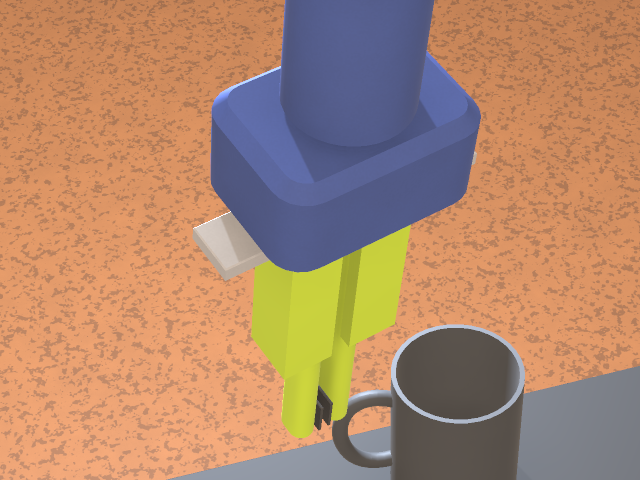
Which one is less deep in the scene, the surface at (426, 106) or the mug at (448, 389)?
=> surface at (426, 106)
At what distance from the camera does the surface at (353, 403) appear, in cm? Digits only.
=> 103.1
Checking: how far is the surface at (418, 390) from my camera right now, in cm? Digits only.
=> 108.1
If you stretched a string from the mug at (448, 389) straight to the surface at (589, 22), how long would it be, in cm? Digits only.
=> 147.6
Need to know the nearer one: the surface at (498, 383) or the surface at (589, 22).
=> surface at (498, 383)
distance from camera to the surface at (202, 104), in cm? Digits only.
=> 235.7
